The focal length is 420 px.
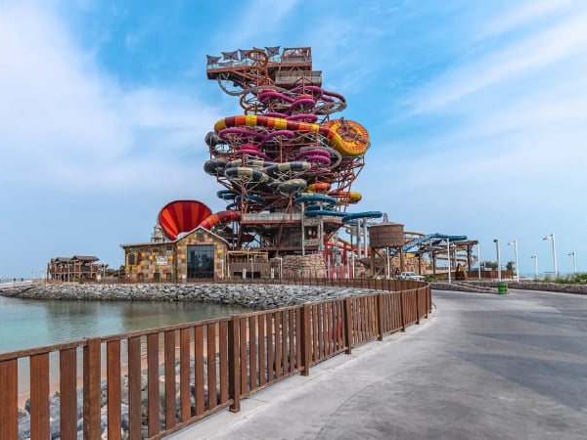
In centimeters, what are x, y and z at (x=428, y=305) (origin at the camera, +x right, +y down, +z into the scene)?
(501, 316, 1576)

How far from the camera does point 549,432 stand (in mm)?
4320

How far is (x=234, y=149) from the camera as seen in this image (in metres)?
63.7

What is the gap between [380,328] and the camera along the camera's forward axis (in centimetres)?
954

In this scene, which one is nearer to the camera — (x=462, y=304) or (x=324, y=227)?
(x=462, y=304)

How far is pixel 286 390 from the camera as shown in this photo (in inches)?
227

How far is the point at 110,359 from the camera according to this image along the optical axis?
3.74 metres

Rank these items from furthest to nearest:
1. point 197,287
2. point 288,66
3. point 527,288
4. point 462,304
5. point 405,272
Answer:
point 288,66 > point 405,272 > point 197,287 > point 527,288 > point 462,304

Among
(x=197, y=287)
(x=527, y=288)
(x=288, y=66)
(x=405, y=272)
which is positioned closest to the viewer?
(x=527, y=288)

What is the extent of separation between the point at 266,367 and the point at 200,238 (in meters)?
48.9

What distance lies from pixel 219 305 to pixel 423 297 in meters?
31.2

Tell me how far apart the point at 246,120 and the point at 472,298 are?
4590cm

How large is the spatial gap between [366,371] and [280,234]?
52.1 meters

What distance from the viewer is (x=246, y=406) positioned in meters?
5.16

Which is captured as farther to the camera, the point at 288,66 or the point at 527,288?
the point at 288,66

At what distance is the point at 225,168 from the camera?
6214 cm

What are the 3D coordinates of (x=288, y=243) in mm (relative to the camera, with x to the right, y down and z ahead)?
(-763, 3345, 59653)

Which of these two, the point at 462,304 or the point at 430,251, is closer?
the point at 462,304

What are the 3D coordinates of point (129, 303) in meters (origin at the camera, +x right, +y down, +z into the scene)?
(-18.27, 9.31, 47.14)

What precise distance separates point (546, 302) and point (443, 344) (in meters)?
15.3

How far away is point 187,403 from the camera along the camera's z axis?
452 cm

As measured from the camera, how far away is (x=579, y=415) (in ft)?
15.9

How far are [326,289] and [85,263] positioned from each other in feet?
170
